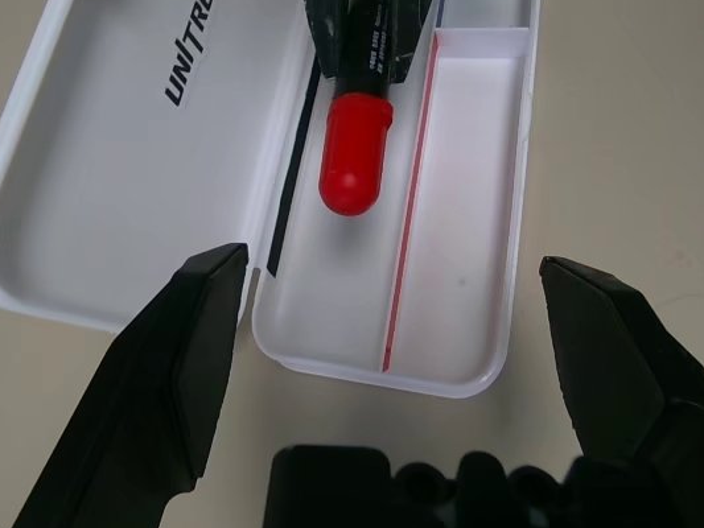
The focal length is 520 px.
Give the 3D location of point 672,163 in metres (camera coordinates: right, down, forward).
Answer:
(0.113, -0.036, 0.180)

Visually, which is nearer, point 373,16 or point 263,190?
point 373,16

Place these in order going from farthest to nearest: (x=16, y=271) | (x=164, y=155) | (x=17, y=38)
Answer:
(x=17, y=38), (x=164, y=155), (x=16, y=271)

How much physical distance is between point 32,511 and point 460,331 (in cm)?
13.8

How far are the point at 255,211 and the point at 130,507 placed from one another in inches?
5.11

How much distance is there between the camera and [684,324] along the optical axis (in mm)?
165

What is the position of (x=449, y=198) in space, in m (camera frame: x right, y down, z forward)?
(0.036, -0.024, 0.193)

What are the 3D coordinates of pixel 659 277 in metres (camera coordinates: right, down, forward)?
(0.102, 0.005, 0.171)

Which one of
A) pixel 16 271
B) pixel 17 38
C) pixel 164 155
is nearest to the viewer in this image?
pixel 16 271

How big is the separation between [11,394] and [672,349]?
22.9 cm

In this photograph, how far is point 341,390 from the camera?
18.1 centimetres

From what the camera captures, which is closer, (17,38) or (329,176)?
(329,176)

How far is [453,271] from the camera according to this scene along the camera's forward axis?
18.4cm

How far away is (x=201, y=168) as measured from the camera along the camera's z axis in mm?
175

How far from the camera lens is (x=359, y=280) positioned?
0.19 metres

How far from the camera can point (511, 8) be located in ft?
0.69

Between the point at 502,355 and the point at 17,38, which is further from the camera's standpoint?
the point at 17,38

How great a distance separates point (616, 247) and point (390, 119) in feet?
0.30

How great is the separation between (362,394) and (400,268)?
4.6 centimetres

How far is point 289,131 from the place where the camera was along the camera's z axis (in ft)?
0.67

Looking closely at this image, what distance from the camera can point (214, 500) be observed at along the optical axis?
0.592ft

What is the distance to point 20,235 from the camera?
0.413ft

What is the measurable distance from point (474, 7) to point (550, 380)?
0.15m
